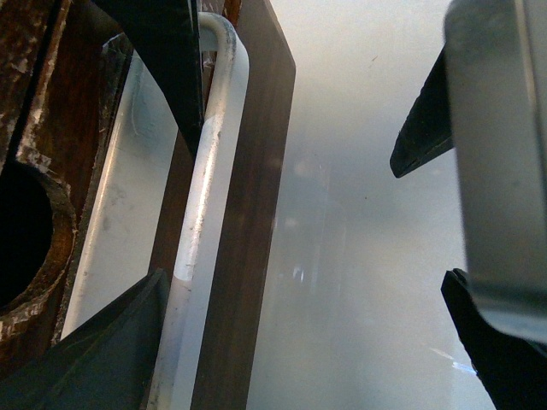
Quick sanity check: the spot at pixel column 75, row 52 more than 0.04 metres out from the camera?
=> Yes.
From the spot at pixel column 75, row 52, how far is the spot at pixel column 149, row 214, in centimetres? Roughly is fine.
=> Roughly 5 centimetres.
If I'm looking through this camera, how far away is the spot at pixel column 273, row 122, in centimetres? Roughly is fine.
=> Roughly 25 centimetres.
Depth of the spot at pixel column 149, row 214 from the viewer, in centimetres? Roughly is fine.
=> Roughly 12 centimetres.
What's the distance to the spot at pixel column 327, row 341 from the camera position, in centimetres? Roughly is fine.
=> Roughly 24 centimetres.
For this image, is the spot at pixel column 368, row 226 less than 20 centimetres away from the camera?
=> No.
